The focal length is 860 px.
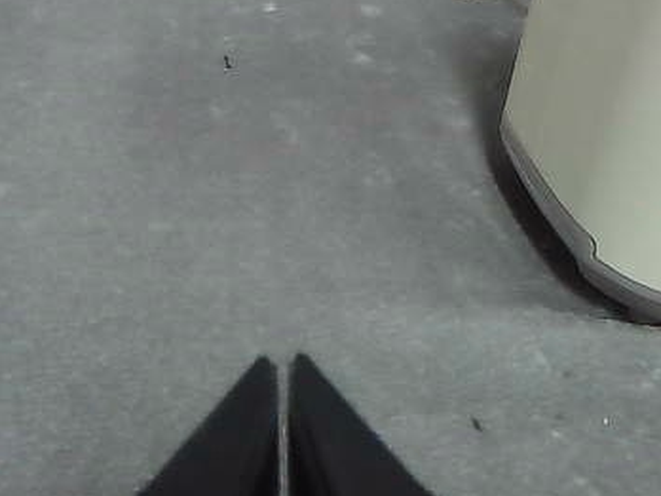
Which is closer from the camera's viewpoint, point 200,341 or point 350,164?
point 200,341

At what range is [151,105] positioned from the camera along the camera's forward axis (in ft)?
1.40

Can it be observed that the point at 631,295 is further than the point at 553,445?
Yes

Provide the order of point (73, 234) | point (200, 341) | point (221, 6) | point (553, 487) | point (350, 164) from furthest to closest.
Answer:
point (221, 6), point (350, 164), point (73, 234), point (200, 341), point (553, 487)

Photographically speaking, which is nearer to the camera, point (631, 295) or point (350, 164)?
point (631, 295)

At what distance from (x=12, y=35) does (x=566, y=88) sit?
1.021 ft

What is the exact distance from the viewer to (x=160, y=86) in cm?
44.2

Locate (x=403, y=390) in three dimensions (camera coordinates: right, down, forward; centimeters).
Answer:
(2.4, 4.7, 29.3)

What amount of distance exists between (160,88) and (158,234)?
12.5cm

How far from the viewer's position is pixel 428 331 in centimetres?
31.6

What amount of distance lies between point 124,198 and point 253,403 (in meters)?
0.27

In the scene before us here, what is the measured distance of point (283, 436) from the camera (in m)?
0.27

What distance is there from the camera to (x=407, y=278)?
1.110ft

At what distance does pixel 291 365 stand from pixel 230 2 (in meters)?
0.32

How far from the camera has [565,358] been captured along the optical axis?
1.026ft

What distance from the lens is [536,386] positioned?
301 mm

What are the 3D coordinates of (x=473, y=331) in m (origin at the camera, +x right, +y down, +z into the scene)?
(0.052, 0.030, 0.318)

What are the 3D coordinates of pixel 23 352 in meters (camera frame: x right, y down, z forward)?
(-0.102, 0.035, 0.287)

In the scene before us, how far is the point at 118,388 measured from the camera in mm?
279

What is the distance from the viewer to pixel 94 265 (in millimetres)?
325

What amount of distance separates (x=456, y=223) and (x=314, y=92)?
5.00 inches

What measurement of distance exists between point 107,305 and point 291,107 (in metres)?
0.17

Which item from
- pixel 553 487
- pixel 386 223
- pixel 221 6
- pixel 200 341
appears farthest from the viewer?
pixel 221 6
